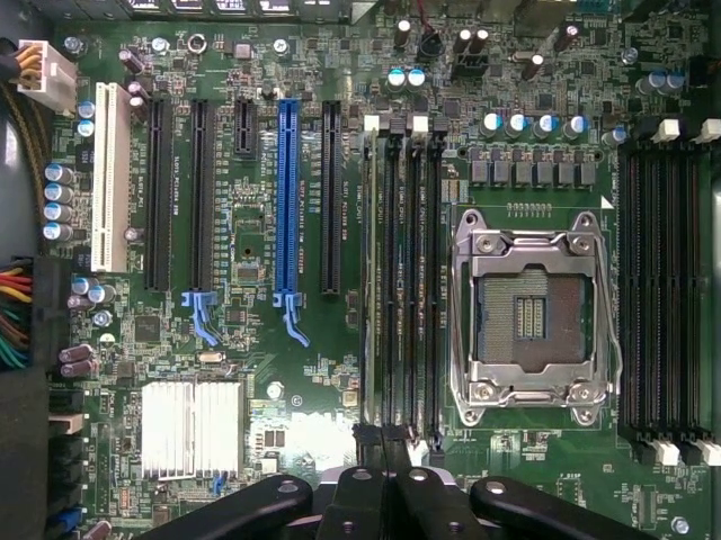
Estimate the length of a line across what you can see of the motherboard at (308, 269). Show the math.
Physical span ~ 31.0 cm
Endpoints: (73, 269), (710, 269)
Span in the image = 710 - 73 = 637 px
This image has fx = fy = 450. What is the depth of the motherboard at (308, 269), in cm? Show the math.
Distance from the camera = focal length * physical span / span in the image = 450 * 31.0 / 637 = 21.9 cm
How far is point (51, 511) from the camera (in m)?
0.197
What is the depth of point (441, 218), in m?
0.216
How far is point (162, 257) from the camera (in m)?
0.212
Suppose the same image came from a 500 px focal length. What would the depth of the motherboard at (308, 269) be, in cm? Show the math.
Distance from the camera = focal length * physical span / span in the image = 500 * 31.0 / 637 = 24.3 cm
